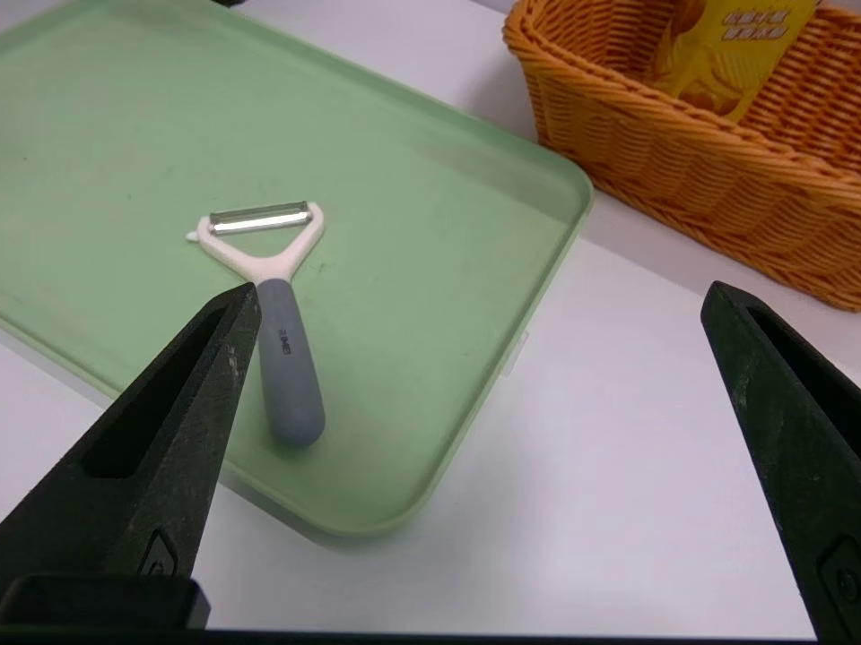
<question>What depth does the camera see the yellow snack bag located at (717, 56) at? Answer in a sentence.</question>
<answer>Its depth is about 0.317 m.</answer>
